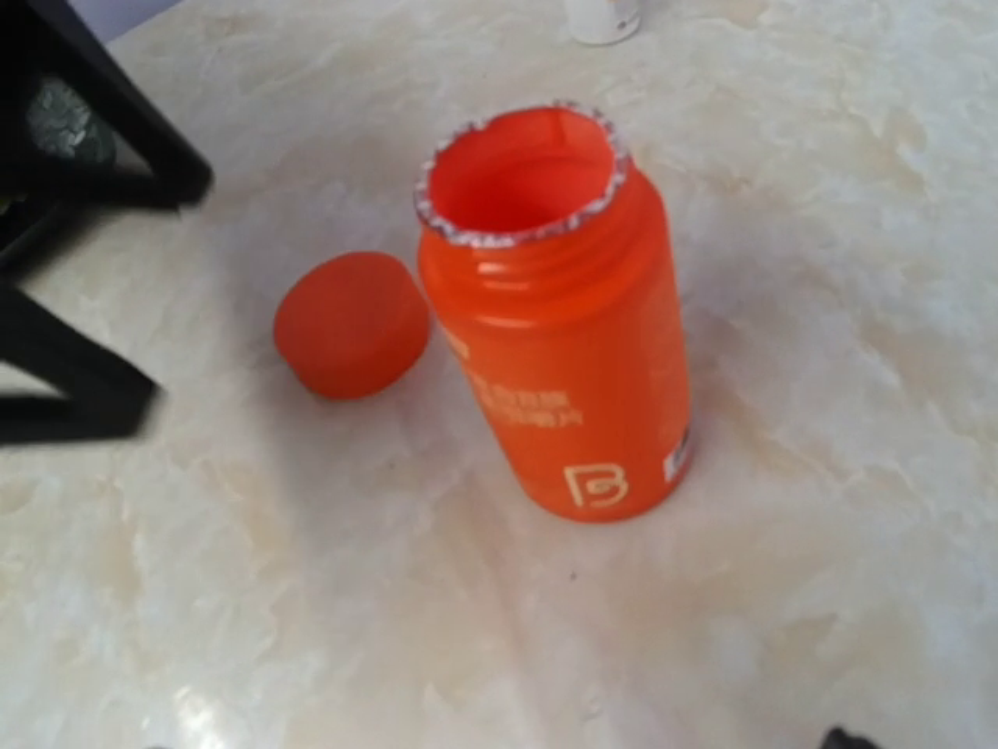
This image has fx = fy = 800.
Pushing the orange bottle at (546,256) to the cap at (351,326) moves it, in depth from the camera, farther
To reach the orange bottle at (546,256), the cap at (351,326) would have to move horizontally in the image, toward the right.
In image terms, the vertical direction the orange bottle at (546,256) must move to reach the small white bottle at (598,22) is up.
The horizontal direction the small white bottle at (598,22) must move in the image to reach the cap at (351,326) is left.
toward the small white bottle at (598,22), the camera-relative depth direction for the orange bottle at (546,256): farther
